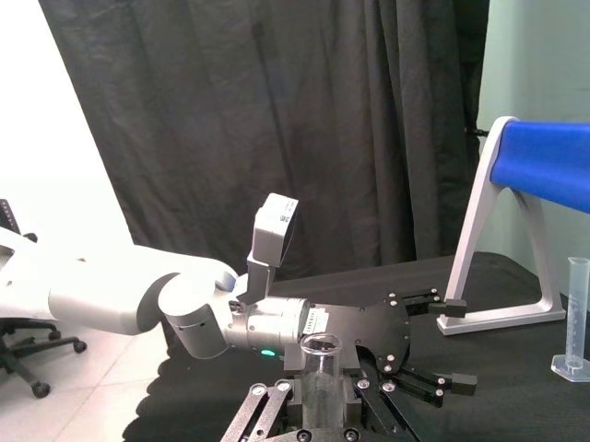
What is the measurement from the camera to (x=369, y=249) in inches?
43.25

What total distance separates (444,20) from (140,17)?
0.89 m

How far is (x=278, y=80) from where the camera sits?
3.562ft

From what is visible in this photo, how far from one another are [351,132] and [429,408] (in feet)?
2.64

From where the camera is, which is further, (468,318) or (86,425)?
(86,425)

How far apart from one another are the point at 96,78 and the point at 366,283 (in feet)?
3.65

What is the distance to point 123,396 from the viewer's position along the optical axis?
1527 mm

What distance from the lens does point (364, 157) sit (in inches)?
40.50

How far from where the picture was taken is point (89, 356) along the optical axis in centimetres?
185.5

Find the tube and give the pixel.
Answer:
[322, 371]

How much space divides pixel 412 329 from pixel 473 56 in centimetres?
78.0

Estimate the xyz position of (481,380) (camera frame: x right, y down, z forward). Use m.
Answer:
(0.206, 0.173, 0.405)

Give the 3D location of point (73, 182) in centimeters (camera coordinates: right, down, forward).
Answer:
(-135.0, -26.5, 215.8)

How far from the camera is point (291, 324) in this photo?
1.112ft

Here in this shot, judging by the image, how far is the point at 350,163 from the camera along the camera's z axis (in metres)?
1.07

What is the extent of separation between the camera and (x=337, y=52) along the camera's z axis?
1016 millimetres

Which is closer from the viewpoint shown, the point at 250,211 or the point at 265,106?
the point at 265,106

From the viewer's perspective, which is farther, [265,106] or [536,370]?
[265,106]
